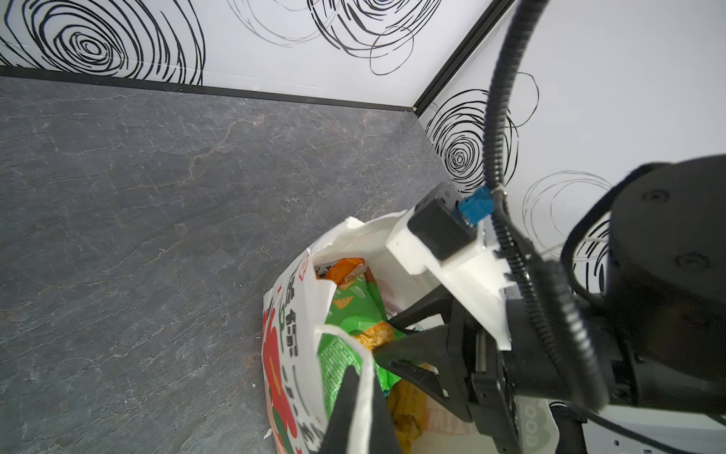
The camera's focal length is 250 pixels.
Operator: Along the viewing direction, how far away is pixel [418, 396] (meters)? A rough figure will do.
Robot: 0.26 m.
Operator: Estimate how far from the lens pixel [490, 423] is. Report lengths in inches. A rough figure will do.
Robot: 6 in.
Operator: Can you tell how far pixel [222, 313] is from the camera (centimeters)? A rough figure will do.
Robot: 34 cm.
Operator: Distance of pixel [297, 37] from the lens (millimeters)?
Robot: 499 mm.
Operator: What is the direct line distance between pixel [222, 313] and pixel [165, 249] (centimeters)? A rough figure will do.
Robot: 11 cm.
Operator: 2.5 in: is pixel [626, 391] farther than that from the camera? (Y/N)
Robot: Y.
